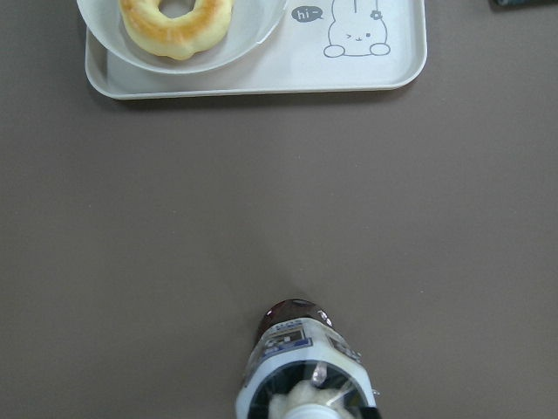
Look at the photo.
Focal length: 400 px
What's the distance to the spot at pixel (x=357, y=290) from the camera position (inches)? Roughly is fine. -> About 14 inches
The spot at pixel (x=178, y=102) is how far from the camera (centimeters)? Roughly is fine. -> About 37 centimeters
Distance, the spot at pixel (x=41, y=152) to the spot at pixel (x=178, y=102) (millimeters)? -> About 135 millimeters
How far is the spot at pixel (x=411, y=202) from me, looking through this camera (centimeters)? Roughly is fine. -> About 35 centimeters
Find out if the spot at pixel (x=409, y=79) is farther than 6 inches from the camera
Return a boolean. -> True
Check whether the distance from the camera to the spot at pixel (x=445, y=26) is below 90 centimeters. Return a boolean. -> True
